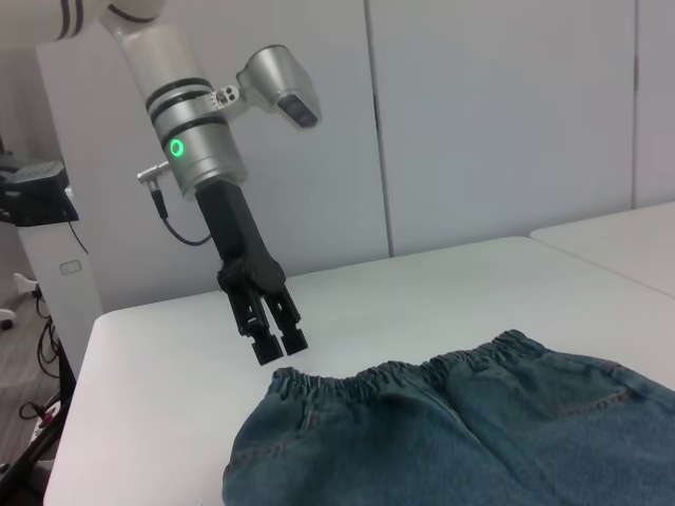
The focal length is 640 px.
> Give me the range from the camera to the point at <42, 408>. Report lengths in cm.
186.7 cm.
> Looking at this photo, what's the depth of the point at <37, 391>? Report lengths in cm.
204.3 cm.
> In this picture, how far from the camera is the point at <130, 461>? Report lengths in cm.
48.5 cm.
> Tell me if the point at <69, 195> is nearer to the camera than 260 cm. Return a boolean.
True
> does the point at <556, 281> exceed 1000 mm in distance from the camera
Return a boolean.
False
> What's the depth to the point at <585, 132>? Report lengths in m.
0.938 m.
